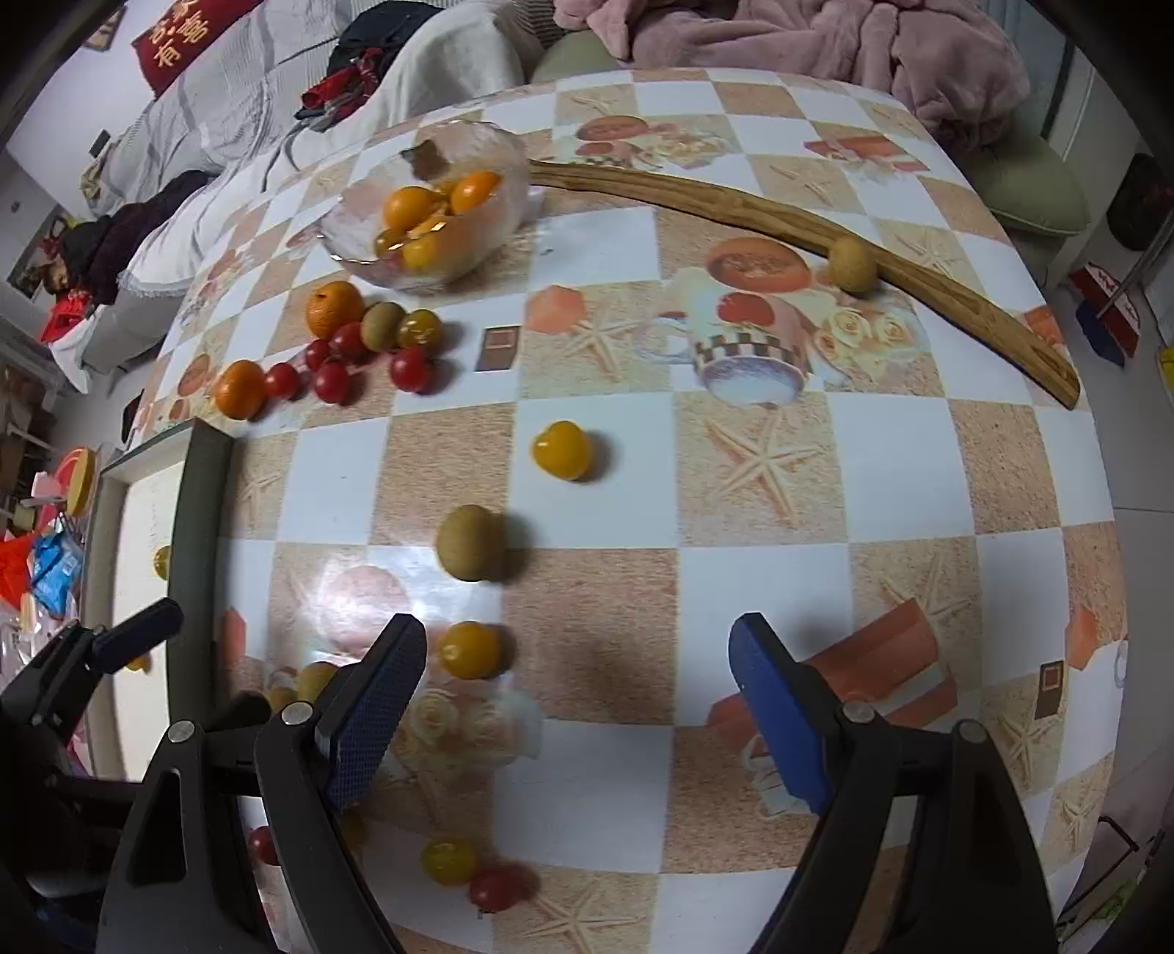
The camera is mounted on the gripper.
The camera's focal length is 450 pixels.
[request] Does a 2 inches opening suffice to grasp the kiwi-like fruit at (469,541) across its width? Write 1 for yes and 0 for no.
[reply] 1
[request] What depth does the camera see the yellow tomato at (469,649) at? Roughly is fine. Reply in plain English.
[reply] I'd say 6 inches.
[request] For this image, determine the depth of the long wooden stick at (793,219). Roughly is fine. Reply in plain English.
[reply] The long wooden stick at (793,219) sits about 7 inches away.
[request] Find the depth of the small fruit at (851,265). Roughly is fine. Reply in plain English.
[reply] About 6 inches from the camera.
